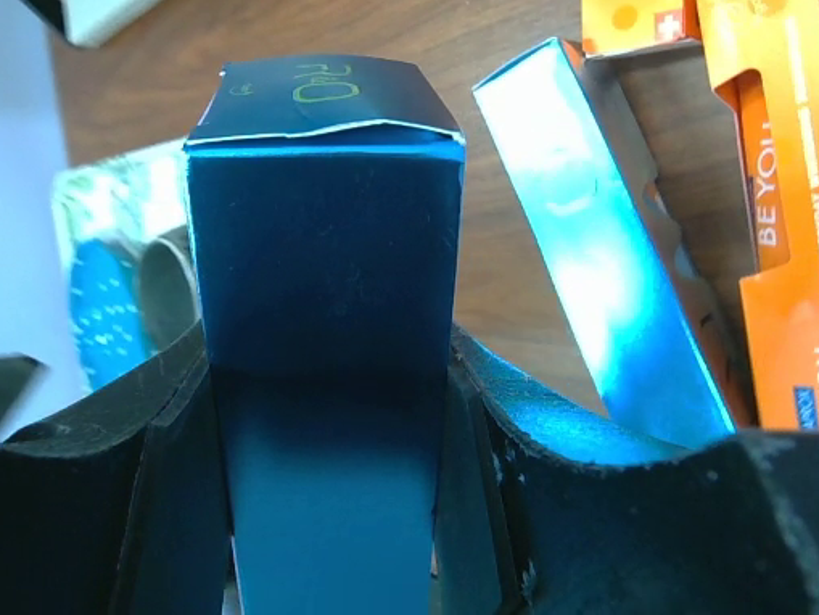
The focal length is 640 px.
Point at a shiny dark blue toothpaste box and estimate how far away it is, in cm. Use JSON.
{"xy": [327, 160], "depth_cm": 8.5}
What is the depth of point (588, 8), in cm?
22.9
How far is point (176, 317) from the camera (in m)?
0.42
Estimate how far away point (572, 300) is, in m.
0.23
